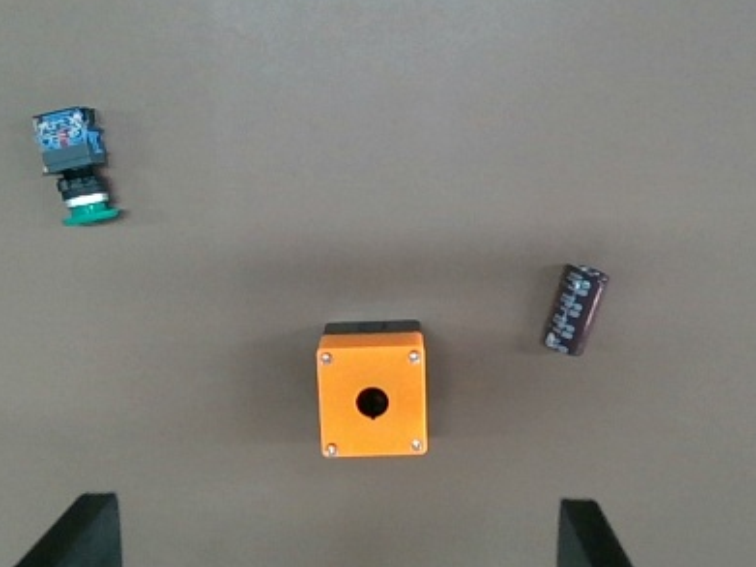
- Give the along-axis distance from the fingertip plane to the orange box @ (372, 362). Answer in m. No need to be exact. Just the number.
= 0.33
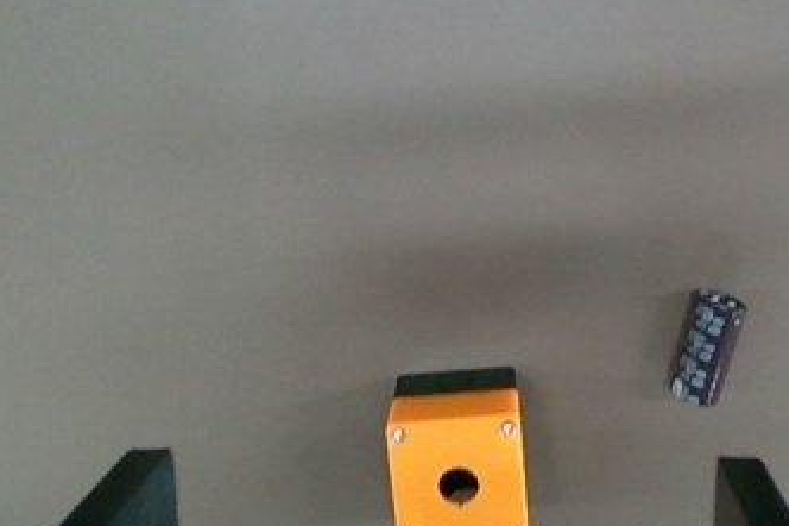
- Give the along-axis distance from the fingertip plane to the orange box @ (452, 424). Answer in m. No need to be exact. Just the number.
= 0.32
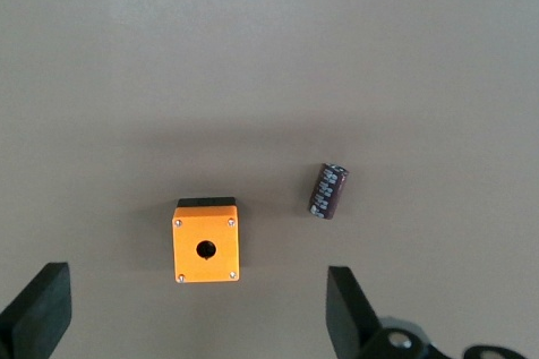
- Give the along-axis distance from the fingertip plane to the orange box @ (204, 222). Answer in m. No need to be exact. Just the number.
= 0.31
